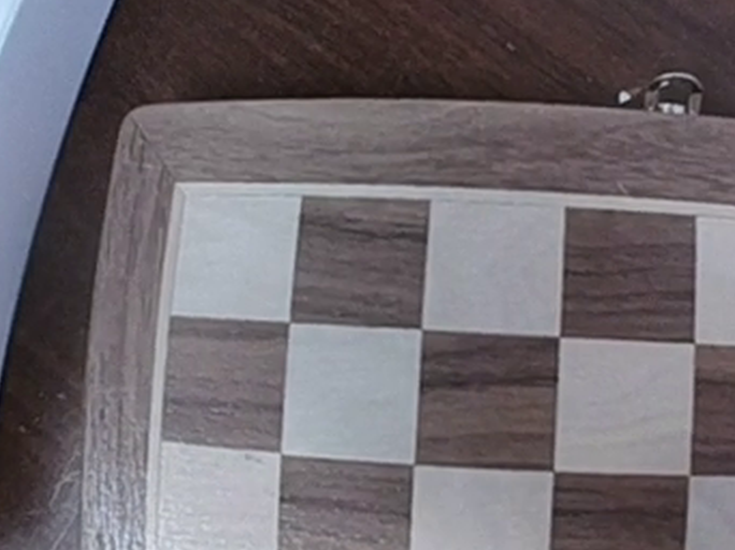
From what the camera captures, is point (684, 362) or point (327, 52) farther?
point (327, 52)

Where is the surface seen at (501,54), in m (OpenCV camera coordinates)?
(0.036, -0.062, 0.195)

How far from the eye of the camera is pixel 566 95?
0.19 meters

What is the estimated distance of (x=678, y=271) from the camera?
15.3cm

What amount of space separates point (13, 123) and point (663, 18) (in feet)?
0.61

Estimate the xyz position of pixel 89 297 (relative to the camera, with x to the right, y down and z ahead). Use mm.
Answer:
(-82, 6, 206)

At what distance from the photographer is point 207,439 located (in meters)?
0.17

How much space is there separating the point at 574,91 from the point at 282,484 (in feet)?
0.42

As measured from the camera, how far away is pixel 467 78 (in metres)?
0.20

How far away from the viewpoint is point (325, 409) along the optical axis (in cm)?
16.2

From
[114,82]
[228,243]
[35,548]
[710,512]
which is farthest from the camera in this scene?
[114,82]

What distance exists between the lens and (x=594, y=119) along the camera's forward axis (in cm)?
16.3

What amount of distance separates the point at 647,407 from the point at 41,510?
0.17 m

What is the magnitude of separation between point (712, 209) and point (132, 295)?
140 millimetres

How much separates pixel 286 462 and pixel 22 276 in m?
0.11

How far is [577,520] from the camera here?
0.15m

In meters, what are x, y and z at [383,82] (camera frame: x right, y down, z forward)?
(0.004, -0.054, 0.200)

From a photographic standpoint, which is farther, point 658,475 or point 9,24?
point 9,24

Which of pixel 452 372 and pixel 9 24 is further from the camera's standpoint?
pixel 9 24

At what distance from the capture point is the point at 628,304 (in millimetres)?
154

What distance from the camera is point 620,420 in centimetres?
14.9

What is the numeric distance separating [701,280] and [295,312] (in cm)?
9.3

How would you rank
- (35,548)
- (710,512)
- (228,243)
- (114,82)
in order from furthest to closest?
(114,82), (35,548), (228,243), (710,512)
